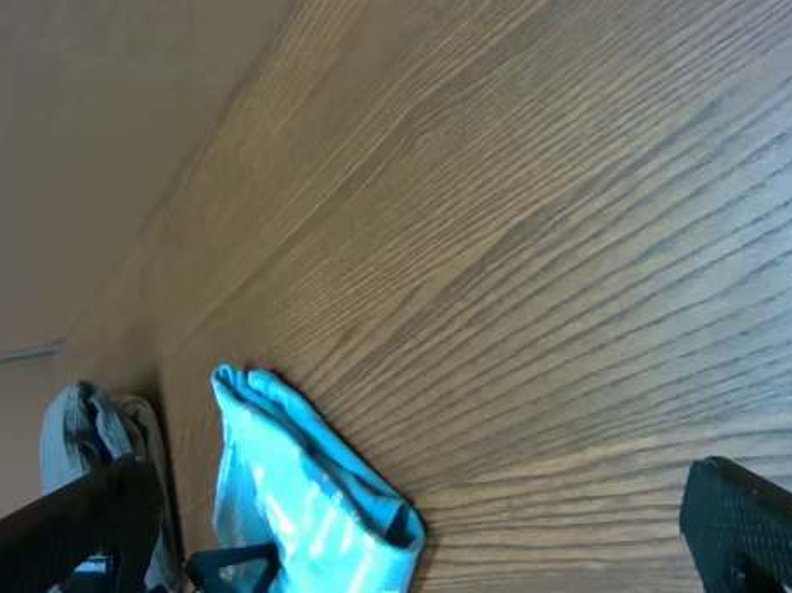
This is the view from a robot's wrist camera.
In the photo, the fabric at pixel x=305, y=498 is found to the left of the gripper.
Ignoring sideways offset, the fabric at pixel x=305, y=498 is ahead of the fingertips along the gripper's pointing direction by 22.8 cm.
